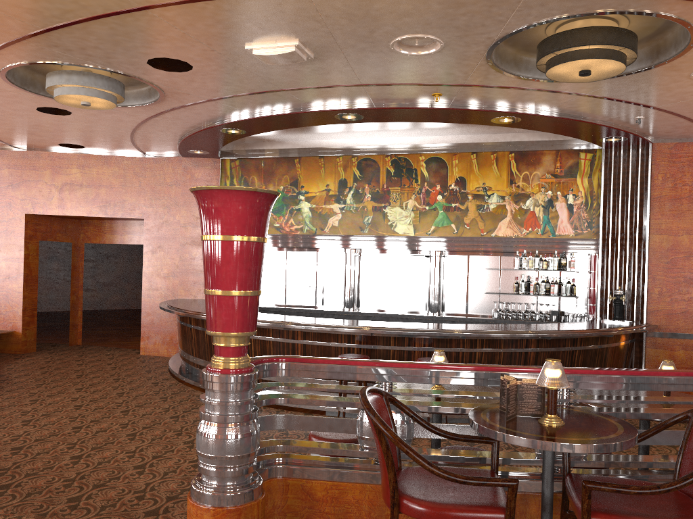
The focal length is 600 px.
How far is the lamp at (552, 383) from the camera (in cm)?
237.4
